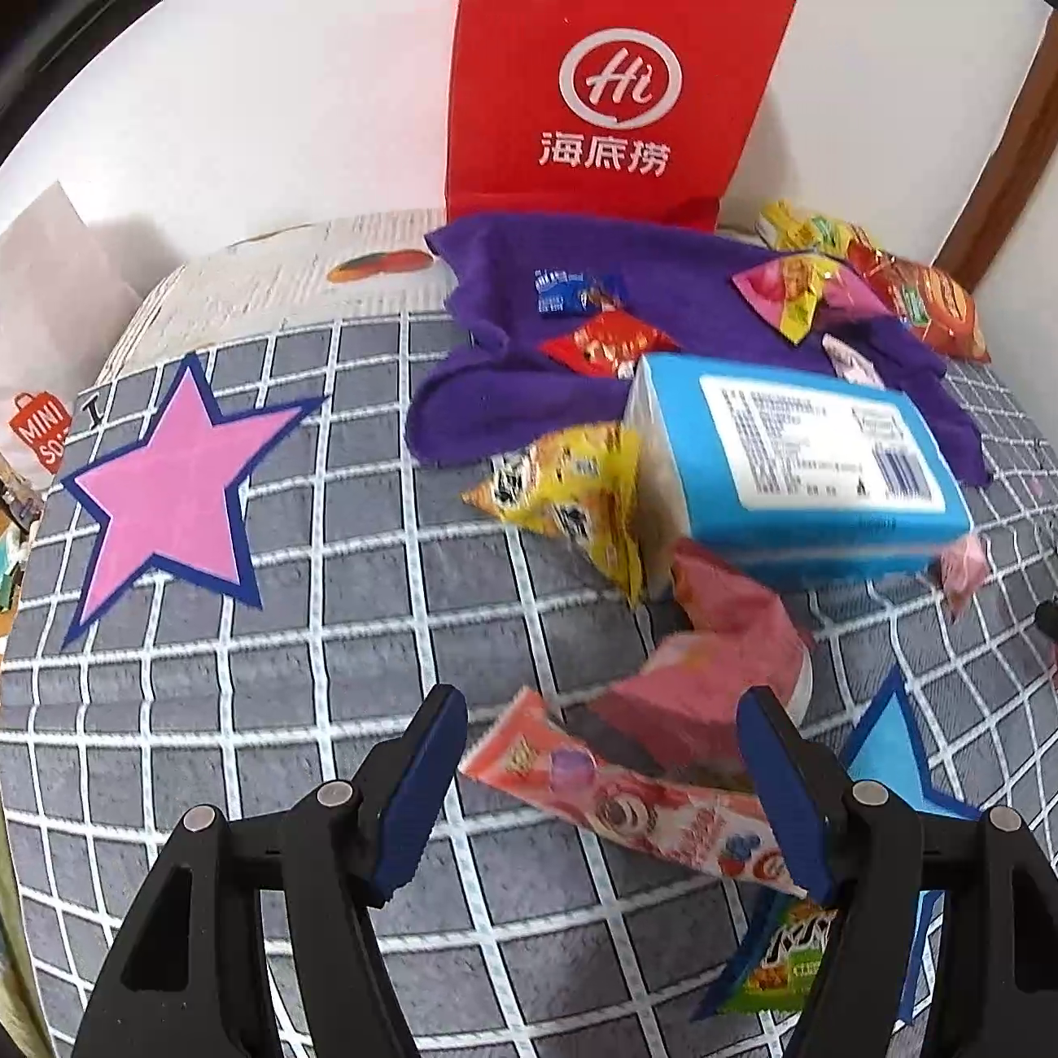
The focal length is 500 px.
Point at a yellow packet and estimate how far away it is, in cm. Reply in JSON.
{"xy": [571, 487], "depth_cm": 16.8}
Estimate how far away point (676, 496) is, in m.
0.168
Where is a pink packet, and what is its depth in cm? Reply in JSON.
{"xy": [680, 706], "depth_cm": 13.2}
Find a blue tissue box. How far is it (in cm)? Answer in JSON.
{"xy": [806, 479], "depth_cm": 17.4}
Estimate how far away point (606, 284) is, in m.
0.291
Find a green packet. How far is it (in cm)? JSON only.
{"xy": [771, 971], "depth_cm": 11.7}
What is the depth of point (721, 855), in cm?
12.9
